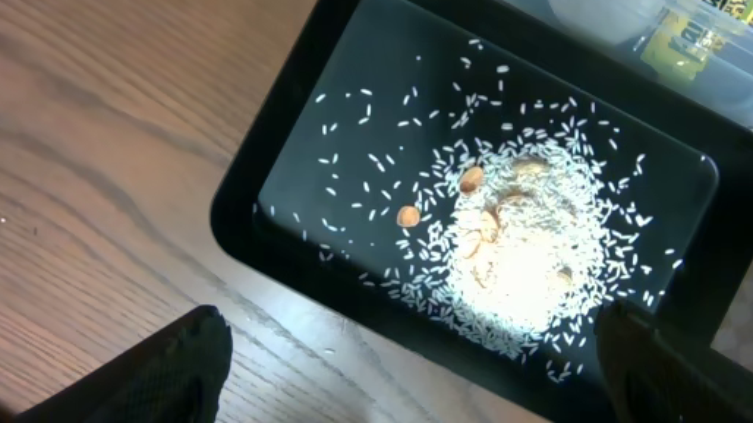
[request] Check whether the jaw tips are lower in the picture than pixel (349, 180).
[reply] yes
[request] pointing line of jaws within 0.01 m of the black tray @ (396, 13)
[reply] no
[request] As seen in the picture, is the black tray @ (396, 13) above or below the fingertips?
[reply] above
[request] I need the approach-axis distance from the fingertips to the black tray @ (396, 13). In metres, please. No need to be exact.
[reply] 0.23 m
